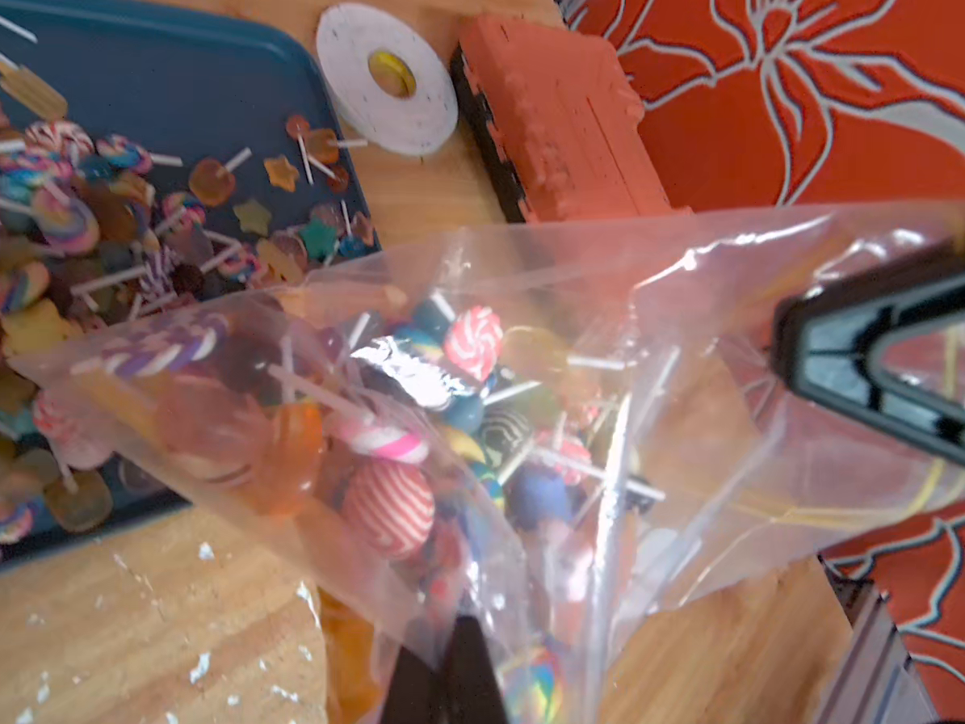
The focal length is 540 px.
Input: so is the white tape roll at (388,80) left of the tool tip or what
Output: Yes
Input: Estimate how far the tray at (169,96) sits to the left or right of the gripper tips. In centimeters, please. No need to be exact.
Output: 16 centimeters left, roughly.
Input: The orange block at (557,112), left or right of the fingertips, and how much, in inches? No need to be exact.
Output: 4 inches right, more or less.
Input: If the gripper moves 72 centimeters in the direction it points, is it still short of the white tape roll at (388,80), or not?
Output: No
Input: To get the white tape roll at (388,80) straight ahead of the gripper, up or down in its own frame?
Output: Shift up.
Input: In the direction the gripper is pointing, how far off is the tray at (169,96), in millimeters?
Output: Something like 281 millimeters.
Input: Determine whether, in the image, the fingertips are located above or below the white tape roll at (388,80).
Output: The fingertips appear below the white tape roll at (388,80) in the image.
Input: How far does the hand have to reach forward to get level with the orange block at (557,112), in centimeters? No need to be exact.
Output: Around 41 centimeters forward.
